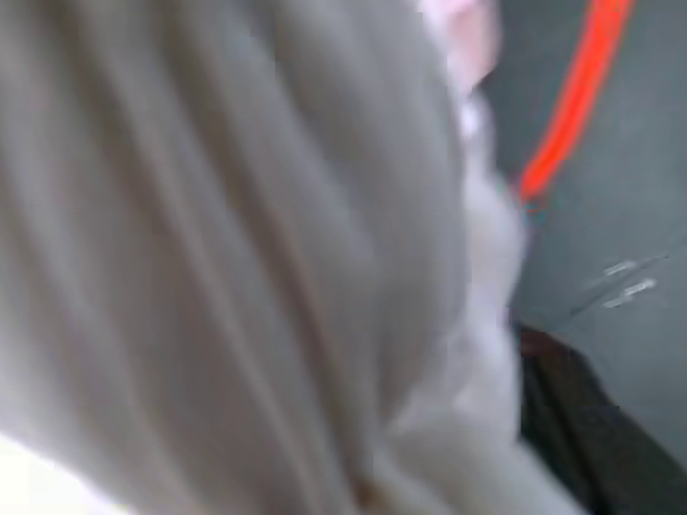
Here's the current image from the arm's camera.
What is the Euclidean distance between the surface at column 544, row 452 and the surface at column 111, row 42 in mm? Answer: 78 mm.
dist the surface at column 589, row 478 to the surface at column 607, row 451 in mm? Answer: 5 mm.
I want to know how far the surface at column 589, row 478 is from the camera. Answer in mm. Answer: 70 mm.
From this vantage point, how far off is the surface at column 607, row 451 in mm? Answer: 73 mm.
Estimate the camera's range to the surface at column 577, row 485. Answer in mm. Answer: 70 mm.
